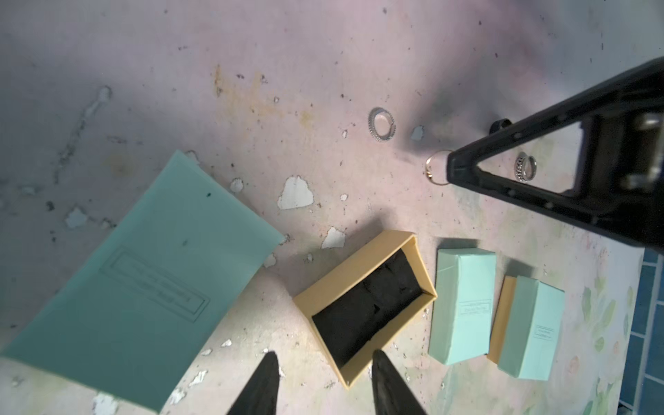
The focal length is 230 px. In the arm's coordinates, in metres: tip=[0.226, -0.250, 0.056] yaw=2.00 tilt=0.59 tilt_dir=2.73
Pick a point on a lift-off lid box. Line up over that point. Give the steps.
Lift-off lid box: pixel (370, 305)
Where the gripper would land: (291, 310)
Offset right in the picture ≈ 0.044 m
Offset up in the picture ≈ 0.000 m
Picture right, in the arm's axes = (cos(yaw), sin(yaw)) = (cos(2.00), sin(2.00)) = (-0.416, 0.909)
Picture up, in the arm's axes = (-sin(yaw), cos(yaw)) = (-0.909, -0.416)
Move = offset right · picture right + offset up · picture up = 0.044 · (-0.416, 0.909) + 0.000 · (-0.909, -0.416) = (-0.018, 0.040) m
Target = tip + move = (0.226, -0.250) + (-0.018, 0.040) = (0.208, -0.210) m
Length of the move = √((-0.018)² + 0.040²) = 0.044 m
Lined up already (within 0.02 m)? 0.044 ≥ 0.02, so no
